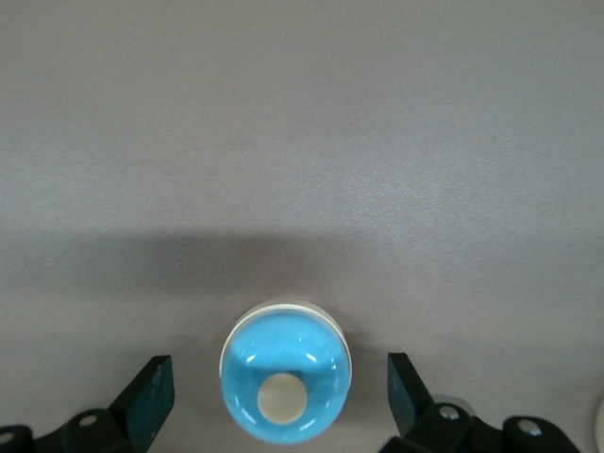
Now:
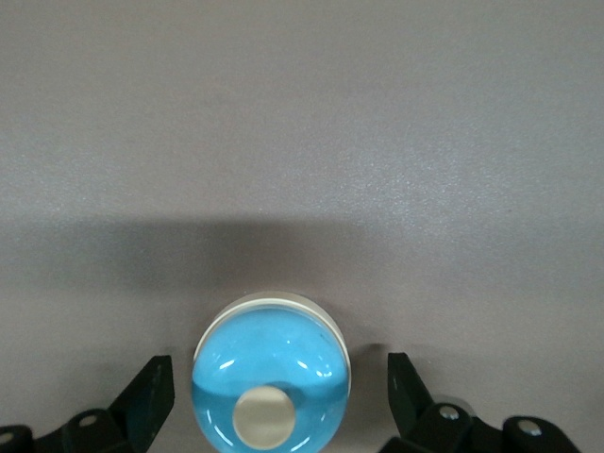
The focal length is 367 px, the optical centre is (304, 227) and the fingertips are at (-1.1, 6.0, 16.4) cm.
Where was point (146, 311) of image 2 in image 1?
[166, 311]
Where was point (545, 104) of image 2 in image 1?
[512, 143]
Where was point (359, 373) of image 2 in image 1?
[358, 367]
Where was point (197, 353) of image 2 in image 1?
[225, 349]
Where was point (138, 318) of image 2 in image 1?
[158, 317]
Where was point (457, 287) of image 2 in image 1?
[440, 295]
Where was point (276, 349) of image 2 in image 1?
[290, 345]
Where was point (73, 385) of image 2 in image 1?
[93, 373]
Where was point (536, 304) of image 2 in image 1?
[507, 310]
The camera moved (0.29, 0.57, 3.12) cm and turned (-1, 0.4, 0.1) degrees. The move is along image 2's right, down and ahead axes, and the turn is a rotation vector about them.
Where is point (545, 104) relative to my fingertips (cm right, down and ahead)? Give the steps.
Match in image 1: (512, 143)
Lens distortion: small
Without the rotation = (512, 143) rotated by (1, -0.4, -0.1) degrees = (509, 136)
Shift in x = 509 - 545 = -36 px
Pixels from centre = 509 - 304 = 205 px
Depth = (focal length * move right - pixels from centre * move ahead) / shift = (367 * 0.29 - 205 * 3.12) / (-36) = (106.43 - 639.6) / (-36) = -533.17 / (-36) = 14.8 cm
Right of the camera ~ 9.9 cm
Down from the camera ~ -5.1 cm
From the fingertips = (right, down, depth) - fingertips = (9.9, -5.1, 14.8) - (-1.1, 6.0, 16.4) = (11.0, -11.1, -1.6) cm
Between the fingers? no
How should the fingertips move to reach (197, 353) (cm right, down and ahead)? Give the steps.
Match in image 1: (225, 349)
Lens distortion: small
Without the rotation = (225, 349) rotated by (1, -0.4, -0.1) degrees = (223, 342)
Shift in x = 223 - 197 = 26 px
Pixels from centre = 223 - 304 = -81 px
Depth = (focal length * move right - pixels from centre * move ahead) / shift = (367 * 0.29 - (-81) * 3.12) / 26 = (106.43 - (-252.72)) / 26 = 359.15 / 26 = 13.8 cm
Right of the camera = (x - centre x) * depth / focal length = (197 - 304) * 13.8 / 367 = -4.0 cm
Down from the camera = (y - centre y) * depth / focal length = (353 - 227) * 13.8 / 367 = 4.7 cm
From the fingertips = (right, down, depth) - fingertips = (-4.0, 4.7, 13.8) - (-1.1, 6.0, 16.4) = (-2.9, -1.3, -2.6) cm
Between the fingers? maybe
